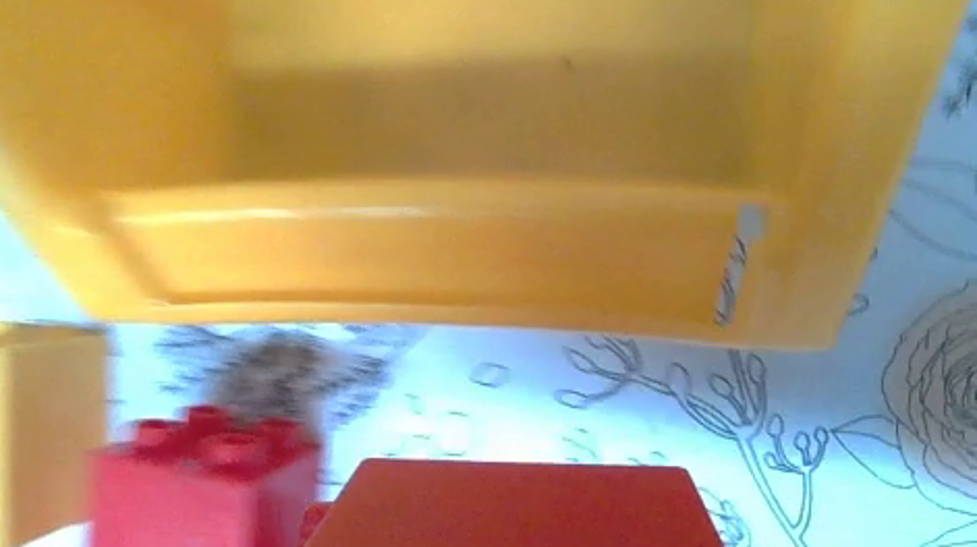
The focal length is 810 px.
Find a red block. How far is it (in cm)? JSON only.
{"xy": [202, 498], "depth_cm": 13.4}
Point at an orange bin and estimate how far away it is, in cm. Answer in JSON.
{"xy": [486, 63], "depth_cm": 15.0}
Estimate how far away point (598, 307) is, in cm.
11.7
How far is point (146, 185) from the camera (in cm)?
13.4
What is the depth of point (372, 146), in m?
0.155
